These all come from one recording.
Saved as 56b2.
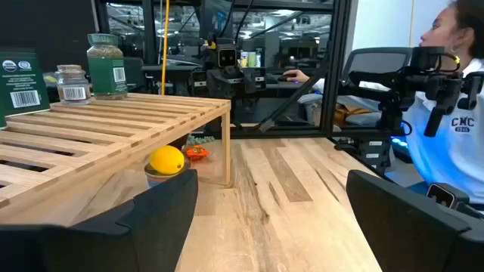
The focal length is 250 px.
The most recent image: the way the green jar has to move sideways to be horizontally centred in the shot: right.
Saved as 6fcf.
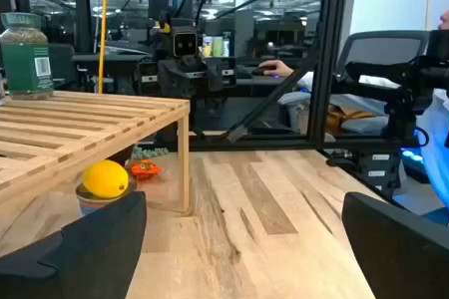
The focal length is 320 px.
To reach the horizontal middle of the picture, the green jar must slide right.
